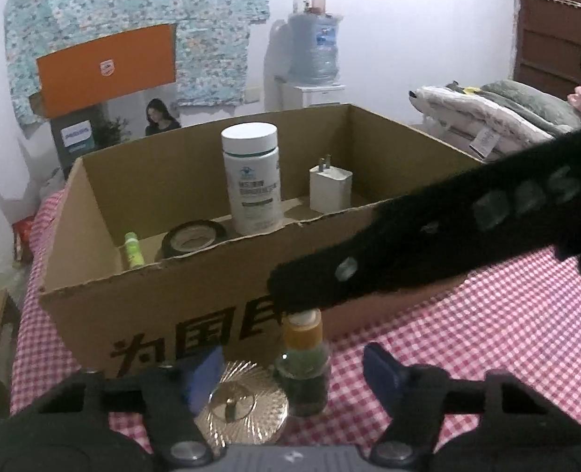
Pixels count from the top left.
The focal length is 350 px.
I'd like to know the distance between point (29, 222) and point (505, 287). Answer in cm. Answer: 148.9 centimetres
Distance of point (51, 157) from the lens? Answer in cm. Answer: 146.8 centimetres
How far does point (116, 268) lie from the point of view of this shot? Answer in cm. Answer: 31.7 centimetres
